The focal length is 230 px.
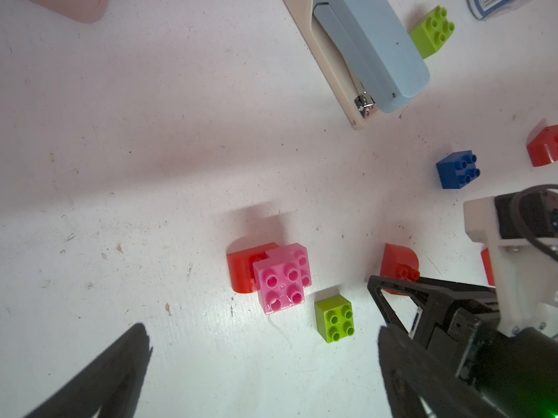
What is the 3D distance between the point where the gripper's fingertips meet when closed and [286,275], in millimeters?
74

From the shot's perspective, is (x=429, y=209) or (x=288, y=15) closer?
(x=288, y=15)

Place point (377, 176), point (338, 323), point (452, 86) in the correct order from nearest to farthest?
point (338, 323), point (377, 176), point (452, 86)

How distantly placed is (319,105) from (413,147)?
0.403 feet

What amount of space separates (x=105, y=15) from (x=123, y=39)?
19 millimetres

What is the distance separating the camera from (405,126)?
272mm

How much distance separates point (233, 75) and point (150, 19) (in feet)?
0.244

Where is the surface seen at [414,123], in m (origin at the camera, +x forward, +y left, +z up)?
(0.276, -0.151, 0.090)

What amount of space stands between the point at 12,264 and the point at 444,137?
0.429 m

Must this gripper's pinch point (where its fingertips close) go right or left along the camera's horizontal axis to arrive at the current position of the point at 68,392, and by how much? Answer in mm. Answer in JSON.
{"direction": "left", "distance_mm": 48}

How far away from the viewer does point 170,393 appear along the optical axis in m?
0.202

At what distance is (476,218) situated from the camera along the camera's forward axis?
0.188 metres

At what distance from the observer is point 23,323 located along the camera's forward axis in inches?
6.31

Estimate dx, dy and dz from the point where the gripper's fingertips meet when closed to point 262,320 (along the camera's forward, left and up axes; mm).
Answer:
(133, 9, -52)

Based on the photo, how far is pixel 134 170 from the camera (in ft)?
0.589

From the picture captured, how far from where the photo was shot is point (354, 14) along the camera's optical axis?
0.178 metres

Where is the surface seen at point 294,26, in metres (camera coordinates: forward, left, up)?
(0.218, -0.014, 0.160)

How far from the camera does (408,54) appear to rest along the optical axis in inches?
7.38

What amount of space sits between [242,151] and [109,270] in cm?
14.4

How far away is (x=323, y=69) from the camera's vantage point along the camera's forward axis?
22.7 cm

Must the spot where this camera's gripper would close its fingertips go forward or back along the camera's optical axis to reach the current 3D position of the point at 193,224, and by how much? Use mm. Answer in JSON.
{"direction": "forward", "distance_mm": 103}

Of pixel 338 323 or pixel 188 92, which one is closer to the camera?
pixel 188 92

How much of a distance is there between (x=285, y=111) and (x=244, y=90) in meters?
0.042

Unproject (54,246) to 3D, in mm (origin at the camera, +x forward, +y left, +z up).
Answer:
(164, 170, -27)

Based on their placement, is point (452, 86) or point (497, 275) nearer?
point (497, 275)

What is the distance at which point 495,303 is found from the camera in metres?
0.190

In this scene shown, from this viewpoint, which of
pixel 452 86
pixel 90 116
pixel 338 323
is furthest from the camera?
pixel 452 86
